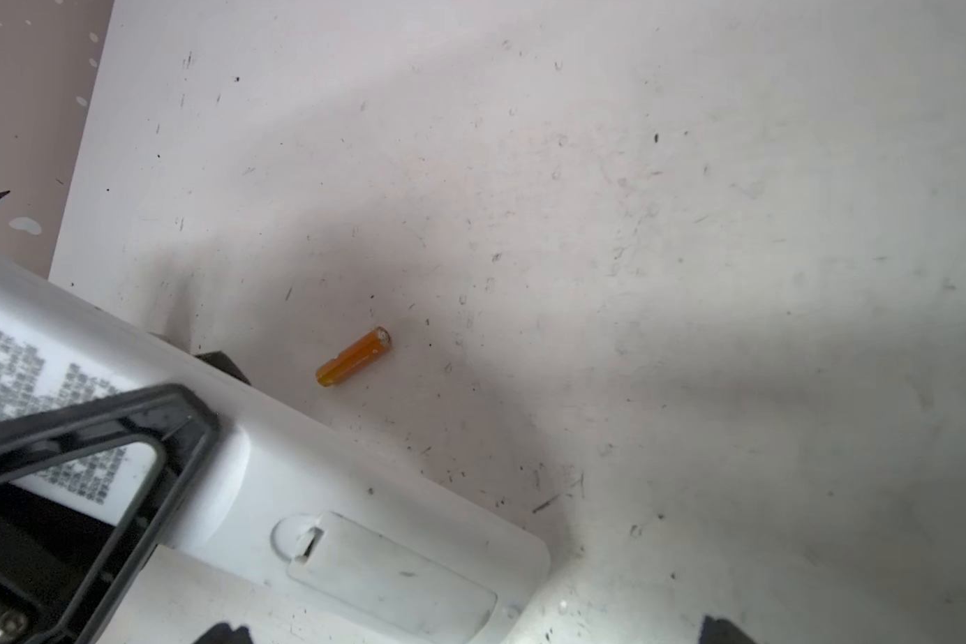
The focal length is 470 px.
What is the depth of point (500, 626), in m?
0.14
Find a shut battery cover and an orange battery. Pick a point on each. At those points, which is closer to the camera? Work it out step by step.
Shut battery cover: pixel (390, 587), depth ≈ 13.4 cm
Orange battery: pixel (354, 358), depth ≈ 22.4 cm
Comparison: 13.4 < 22.4
Closer to the camera: shut battery cover
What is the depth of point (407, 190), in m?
0.23
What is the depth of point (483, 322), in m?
0.20
